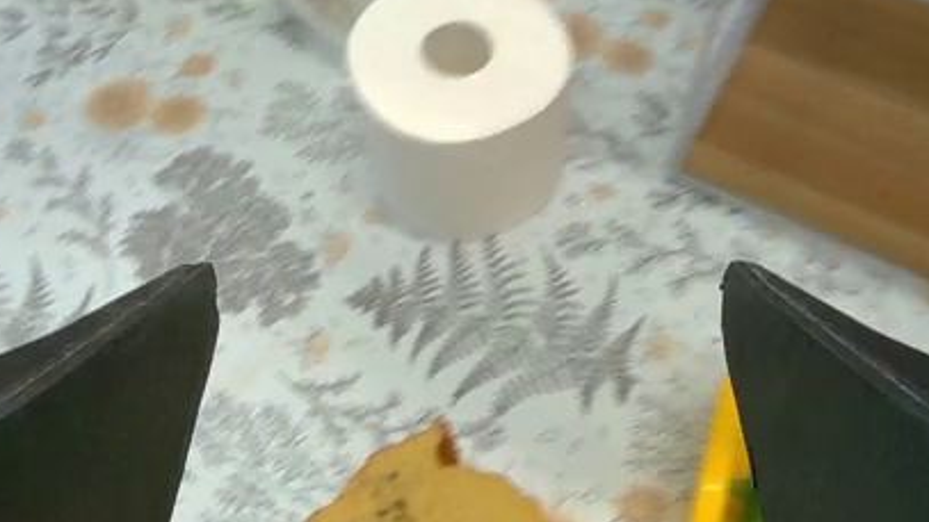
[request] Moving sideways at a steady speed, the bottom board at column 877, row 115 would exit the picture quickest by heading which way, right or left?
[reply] right
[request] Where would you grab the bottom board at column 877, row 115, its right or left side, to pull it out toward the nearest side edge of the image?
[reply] right
